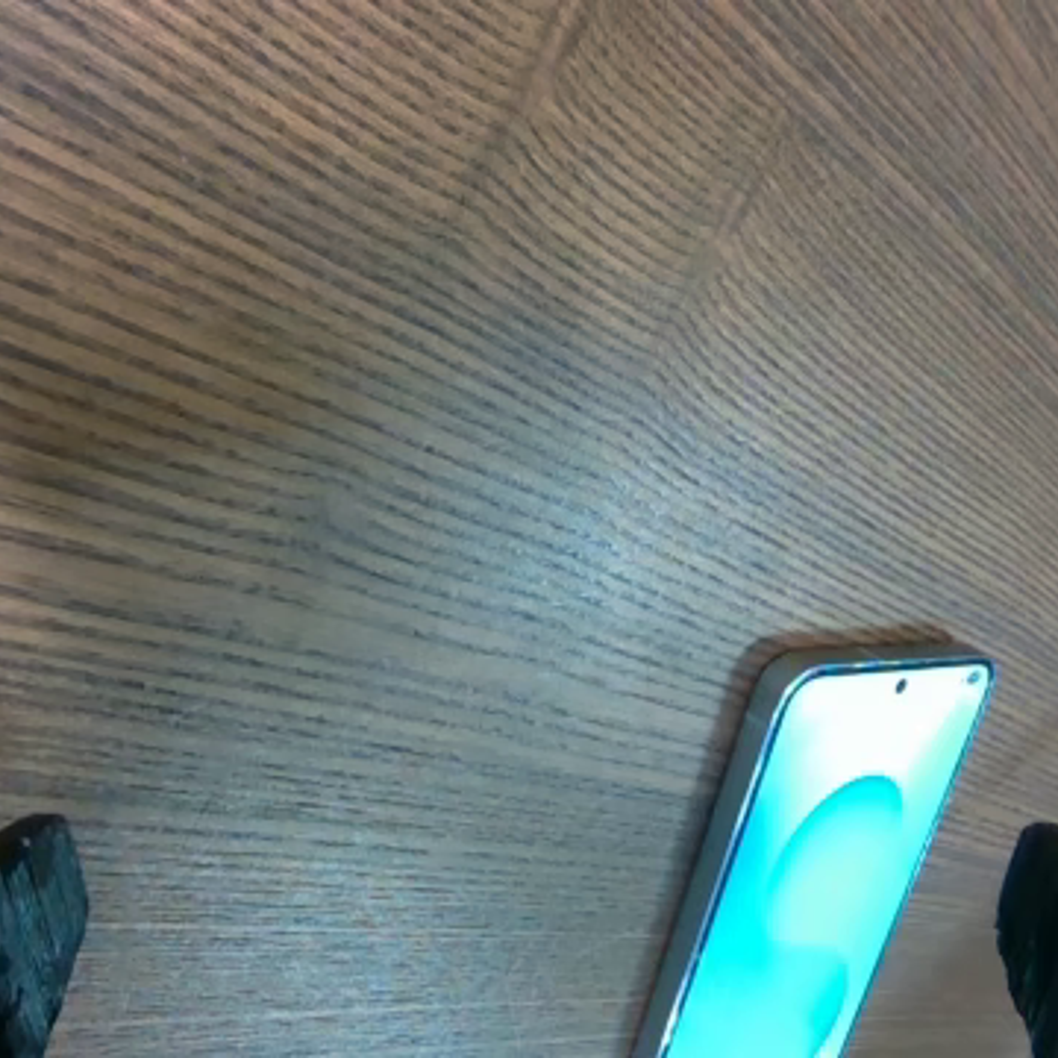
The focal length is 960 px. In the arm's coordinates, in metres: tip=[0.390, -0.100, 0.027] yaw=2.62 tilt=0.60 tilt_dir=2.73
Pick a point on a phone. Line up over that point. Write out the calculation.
Phone: at (865, 715)
Spot straight below the gripper: (374, 682)
Offset right in the image ≈ 0.095 m
Offset up in the image ≈ -0.035 m
Image right, in the arm's axes = (cos(yaw), sin(yaw)) = (cos(2.62), sin(2.62)) = (-0.867, 0.498)
Image up, in the arm's axes = (-sin(yaw), cos(yaw)) = (-0.498, -0.867)
Move = offset right * image right + offset up * image up = 0.095 * (-0.867, 0.498) + (-0.035) * (-0.498, -0.867) = (-0.065, 0.078) m
New position = tip + move = (0.390, -0.100) + (-0.065, 0.078) = (0.325, -0.022) m
Length of the move = sqrt((-0.065)^2 + 0.078^2) = 0.102 m
Lined up to begin with (within 0.02 m)? 0.102 >= 0.02, so no
